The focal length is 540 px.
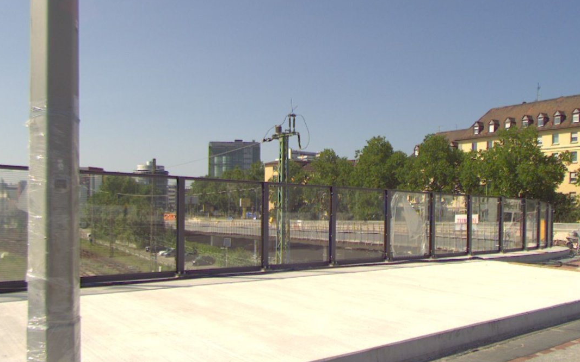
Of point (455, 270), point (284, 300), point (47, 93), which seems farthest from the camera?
point (455, 270)

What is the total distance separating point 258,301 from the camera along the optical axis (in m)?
7.64

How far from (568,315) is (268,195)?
595 cm

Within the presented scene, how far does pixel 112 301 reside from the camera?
727 cm

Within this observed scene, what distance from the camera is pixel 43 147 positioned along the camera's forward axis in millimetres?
4205

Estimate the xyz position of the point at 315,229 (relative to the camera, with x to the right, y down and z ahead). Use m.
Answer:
(3.26, 5.93, 68.21)

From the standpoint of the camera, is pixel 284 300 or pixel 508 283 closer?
pixel 284 300

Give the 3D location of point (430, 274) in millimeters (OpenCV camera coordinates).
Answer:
(2945, 1886, 11178)

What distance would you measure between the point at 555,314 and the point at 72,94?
7.47m

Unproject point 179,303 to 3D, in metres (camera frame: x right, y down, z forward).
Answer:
(-1.51, 1.62, 7.33)

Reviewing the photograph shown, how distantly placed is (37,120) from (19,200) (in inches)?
180

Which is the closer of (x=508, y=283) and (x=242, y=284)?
(x=242, y=284)

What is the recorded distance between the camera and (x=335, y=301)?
7.79 m

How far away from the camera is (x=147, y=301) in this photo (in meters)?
7.37

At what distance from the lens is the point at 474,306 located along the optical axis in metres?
7.75

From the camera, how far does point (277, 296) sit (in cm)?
811

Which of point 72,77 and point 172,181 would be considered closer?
point 72,77

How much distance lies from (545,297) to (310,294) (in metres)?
3.99

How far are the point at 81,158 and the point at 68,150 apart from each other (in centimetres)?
22

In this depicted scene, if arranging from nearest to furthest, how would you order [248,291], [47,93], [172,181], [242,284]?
[47,93], [248,291], [242,284], [172,181]

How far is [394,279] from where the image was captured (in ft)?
33.6

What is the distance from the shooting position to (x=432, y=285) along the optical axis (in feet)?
32.0

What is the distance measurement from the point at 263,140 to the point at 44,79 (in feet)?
78.6
